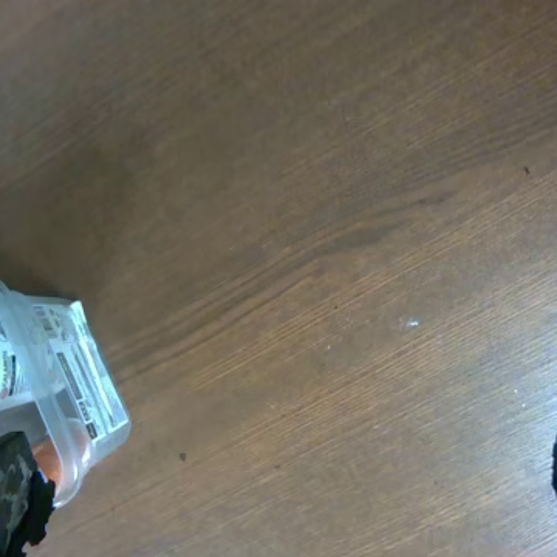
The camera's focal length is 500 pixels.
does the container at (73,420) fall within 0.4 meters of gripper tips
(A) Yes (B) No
(A)
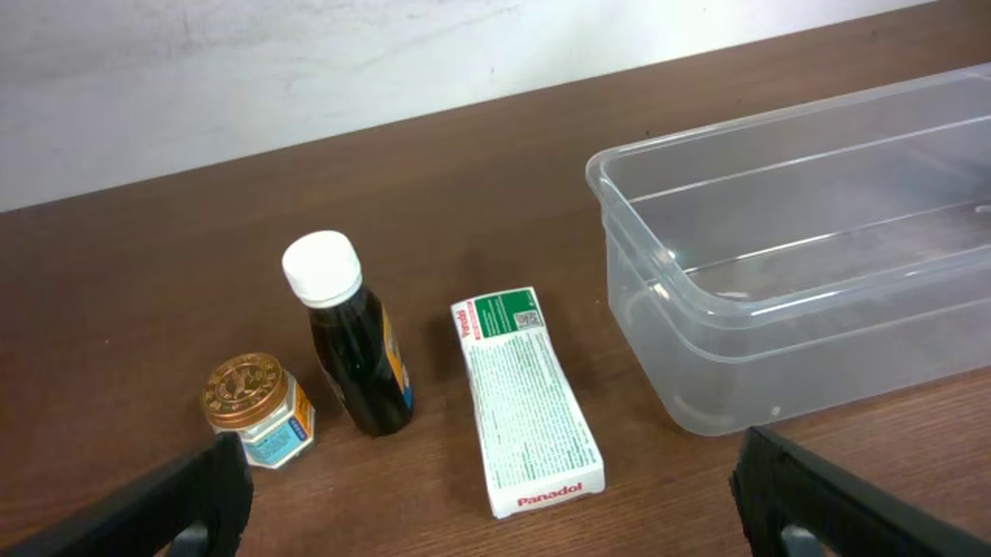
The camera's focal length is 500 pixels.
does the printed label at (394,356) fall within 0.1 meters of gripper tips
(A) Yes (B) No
(B)
